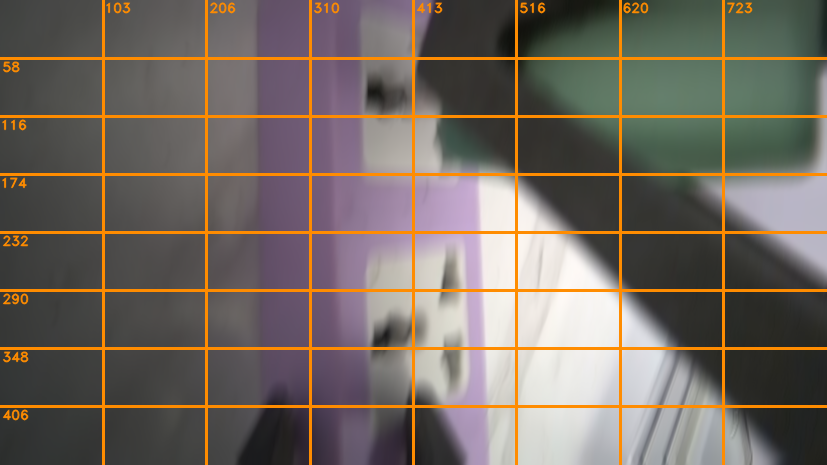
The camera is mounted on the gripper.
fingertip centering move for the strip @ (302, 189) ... 0.4 inches to the left; 1.6 inches up
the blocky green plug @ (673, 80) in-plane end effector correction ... 1.5 inches to the right; 2.9 inches up
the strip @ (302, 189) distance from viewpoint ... 3.8 inches
